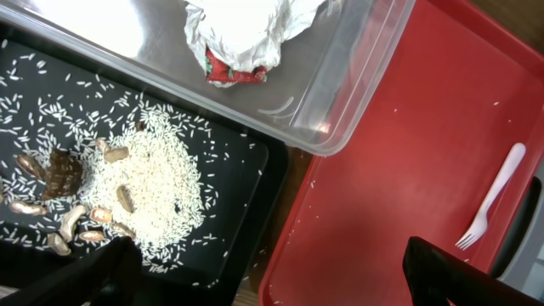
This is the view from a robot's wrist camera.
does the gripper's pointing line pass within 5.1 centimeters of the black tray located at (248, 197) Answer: no
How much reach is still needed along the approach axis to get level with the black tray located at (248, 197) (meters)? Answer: approx. 0.168 meters
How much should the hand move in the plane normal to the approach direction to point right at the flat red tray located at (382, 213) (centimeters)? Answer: right by 13.1 centimeters and down by 13.6 centimeters
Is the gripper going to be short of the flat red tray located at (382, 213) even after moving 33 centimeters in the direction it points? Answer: no
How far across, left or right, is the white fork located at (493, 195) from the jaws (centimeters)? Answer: right by 29.3 centimeters
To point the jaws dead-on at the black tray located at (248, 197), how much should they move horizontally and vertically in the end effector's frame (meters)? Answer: left by 0.025 meters and down by 0.095 meters
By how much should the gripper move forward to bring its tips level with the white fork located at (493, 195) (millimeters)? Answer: approx. 230 millimeters
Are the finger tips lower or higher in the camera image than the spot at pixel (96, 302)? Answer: higher
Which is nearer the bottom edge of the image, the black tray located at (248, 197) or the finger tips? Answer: the finger tips
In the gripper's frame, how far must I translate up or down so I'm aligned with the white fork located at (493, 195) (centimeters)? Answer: down by 13.7 centimeters
